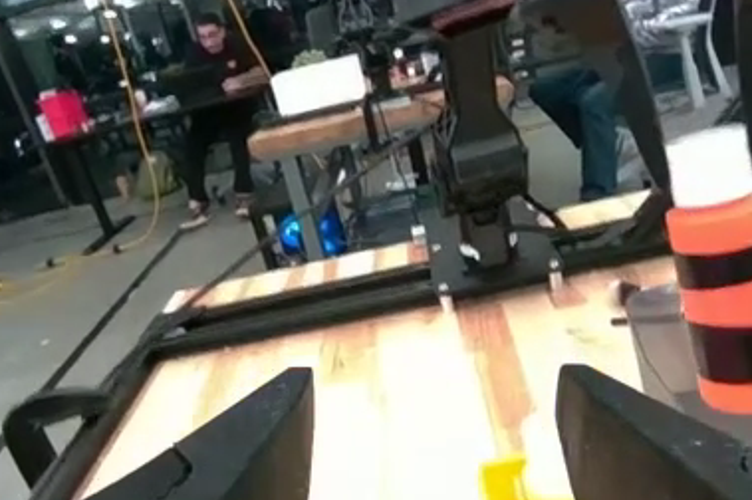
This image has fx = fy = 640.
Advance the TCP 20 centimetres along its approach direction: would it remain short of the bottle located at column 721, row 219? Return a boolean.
False
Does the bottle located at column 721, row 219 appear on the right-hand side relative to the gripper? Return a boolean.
True
